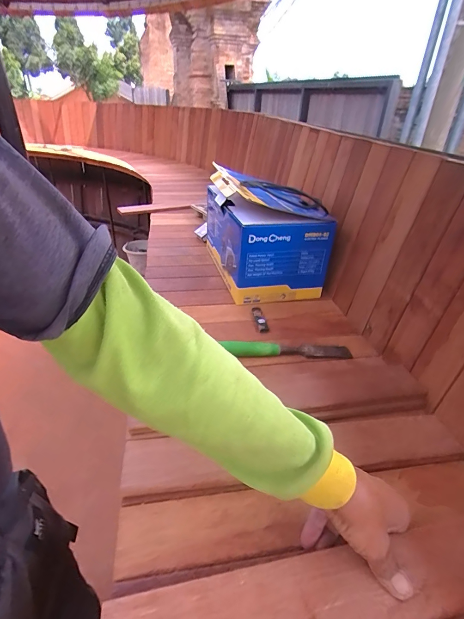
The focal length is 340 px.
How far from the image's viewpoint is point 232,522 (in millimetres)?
351

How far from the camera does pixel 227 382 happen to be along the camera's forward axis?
0.252 meters

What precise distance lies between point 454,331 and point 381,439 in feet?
0.590

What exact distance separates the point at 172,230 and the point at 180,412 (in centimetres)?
95.4

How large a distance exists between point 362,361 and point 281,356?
13.8 centimetres

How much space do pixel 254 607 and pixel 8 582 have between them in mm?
228

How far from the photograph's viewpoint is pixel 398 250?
587mm

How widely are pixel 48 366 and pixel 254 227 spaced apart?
3.945ft

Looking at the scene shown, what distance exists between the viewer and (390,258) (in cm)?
59.9

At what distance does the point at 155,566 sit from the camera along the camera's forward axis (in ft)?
1.027

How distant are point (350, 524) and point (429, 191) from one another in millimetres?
495

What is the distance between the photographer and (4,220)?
0.588ft

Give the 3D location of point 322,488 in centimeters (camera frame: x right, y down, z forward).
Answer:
(7.3, 14.5, 27.2)

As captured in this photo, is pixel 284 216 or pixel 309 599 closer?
pixel 309 599

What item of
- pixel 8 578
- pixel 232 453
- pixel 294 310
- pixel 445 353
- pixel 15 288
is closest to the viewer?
pixel 15 288

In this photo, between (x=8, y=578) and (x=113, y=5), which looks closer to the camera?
(x=8, y=578)

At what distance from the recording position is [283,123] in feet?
3.796

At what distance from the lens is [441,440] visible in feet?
1.459

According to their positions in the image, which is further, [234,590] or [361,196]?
[361,196]

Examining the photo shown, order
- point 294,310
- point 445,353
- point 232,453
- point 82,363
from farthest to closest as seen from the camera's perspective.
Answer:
point 294,310 > point 445,353 > point 232,453 > point 82,363

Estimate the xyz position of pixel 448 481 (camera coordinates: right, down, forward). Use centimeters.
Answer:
(26.5, 21.0, 41.0)

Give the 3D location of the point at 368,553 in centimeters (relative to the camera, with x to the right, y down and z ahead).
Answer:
(11.2, 19.9, 27.4)

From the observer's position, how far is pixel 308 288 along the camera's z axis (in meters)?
0.736
